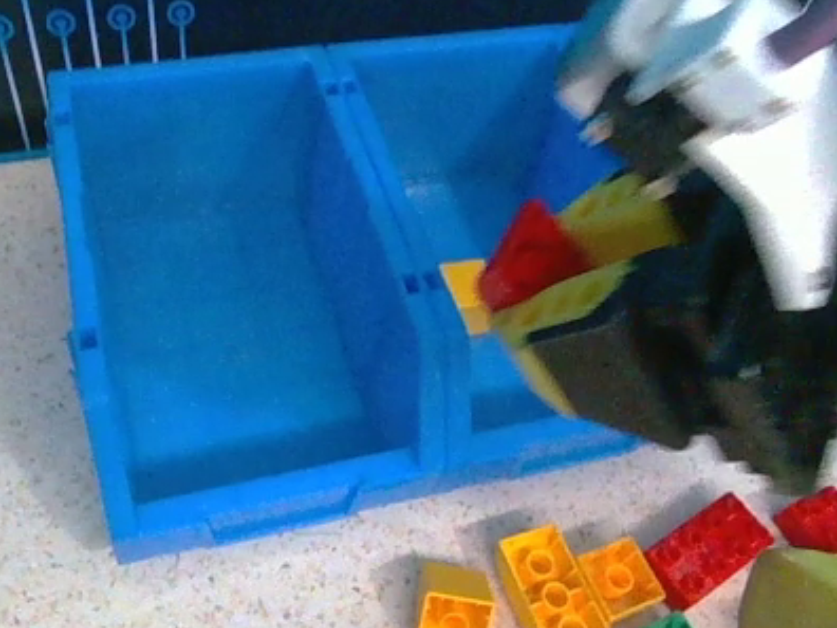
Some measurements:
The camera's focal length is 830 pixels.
Horizontal direction the yellow brick located at (x=563, y=624) must be moved in the image to align with the gripper: left.
Best lateral move for the gripper to clear the yellow lego located at (x=455, y=597): left.
